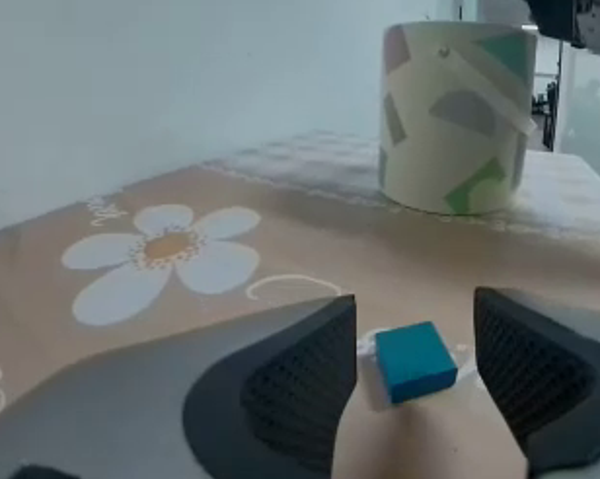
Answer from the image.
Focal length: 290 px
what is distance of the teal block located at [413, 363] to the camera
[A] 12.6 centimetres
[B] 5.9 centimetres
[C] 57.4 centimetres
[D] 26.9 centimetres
[A]
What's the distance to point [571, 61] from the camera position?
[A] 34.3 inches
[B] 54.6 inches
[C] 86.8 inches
[B]
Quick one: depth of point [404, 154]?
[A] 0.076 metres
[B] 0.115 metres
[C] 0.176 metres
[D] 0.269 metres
[D]
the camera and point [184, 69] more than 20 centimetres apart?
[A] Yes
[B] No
[A]
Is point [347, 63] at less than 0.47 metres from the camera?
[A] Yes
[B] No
[B]
